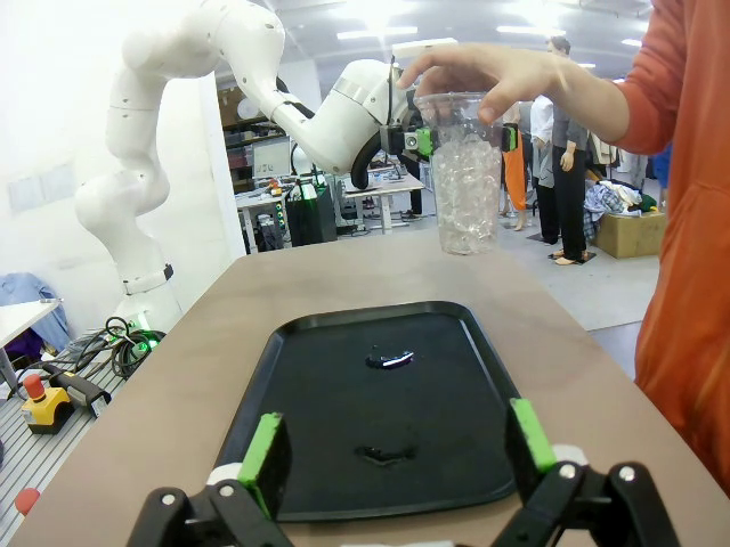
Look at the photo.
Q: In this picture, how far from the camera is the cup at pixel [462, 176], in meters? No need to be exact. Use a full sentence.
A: The z-distance from the camera to the cup at pixel [462, 176] is 0.35 m.
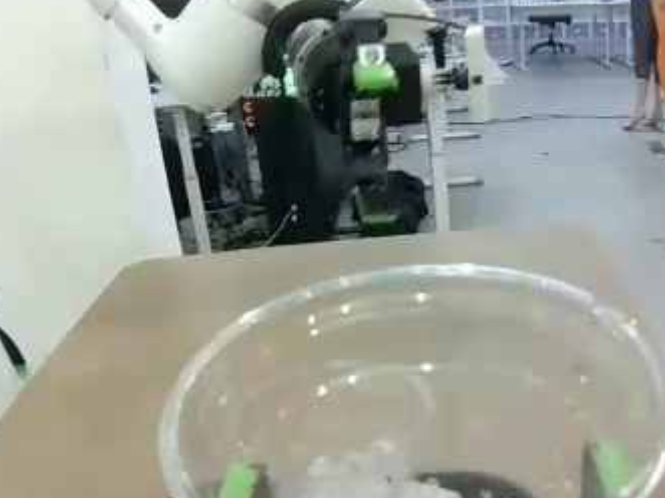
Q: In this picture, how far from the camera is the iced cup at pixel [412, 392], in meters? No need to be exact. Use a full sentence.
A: The z-distance from the camera to the iced cup at pixel [412, 392] is 0.17 m.
